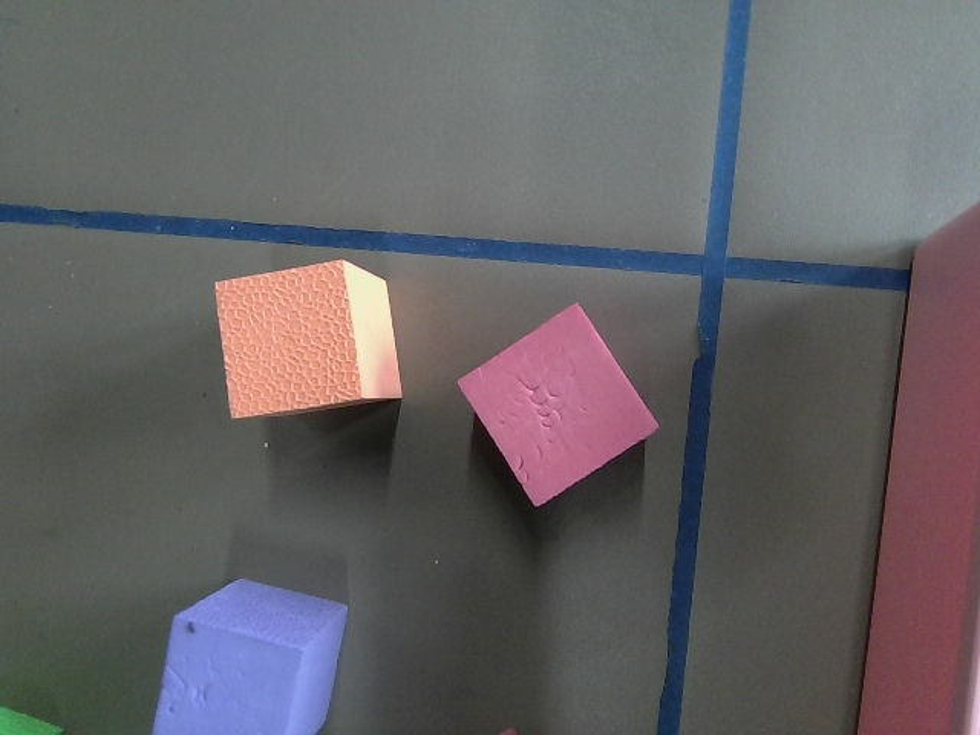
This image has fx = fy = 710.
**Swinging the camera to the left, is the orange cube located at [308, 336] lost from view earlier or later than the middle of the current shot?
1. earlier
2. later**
2. later

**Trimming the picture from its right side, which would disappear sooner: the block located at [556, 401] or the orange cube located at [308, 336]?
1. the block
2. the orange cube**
1. the block

